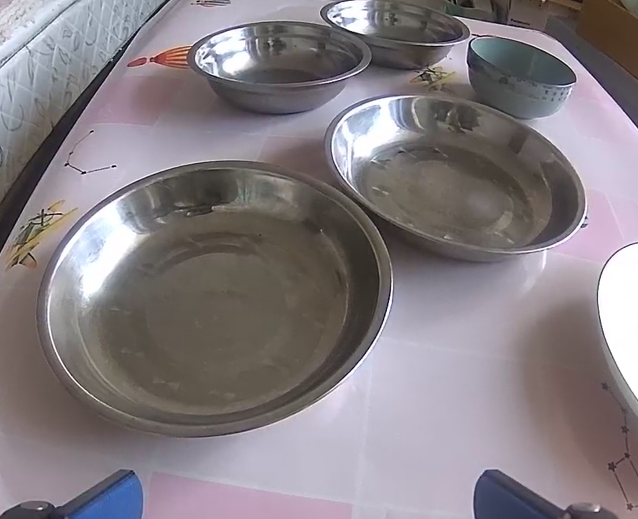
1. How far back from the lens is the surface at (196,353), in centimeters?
~27.9 cm
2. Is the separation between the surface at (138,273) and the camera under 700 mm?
yes
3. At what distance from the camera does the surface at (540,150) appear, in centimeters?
~39.7 cm
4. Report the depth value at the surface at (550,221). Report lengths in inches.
~14.0 in
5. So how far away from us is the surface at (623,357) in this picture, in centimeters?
~27.2 cm
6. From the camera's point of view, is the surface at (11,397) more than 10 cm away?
yes
